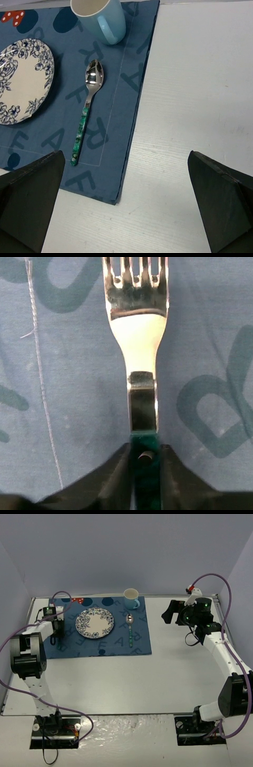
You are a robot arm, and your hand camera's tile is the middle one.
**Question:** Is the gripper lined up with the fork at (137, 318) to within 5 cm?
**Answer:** No.

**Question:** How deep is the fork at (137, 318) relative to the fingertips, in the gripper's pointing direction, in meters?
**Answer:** About 0.019 m.

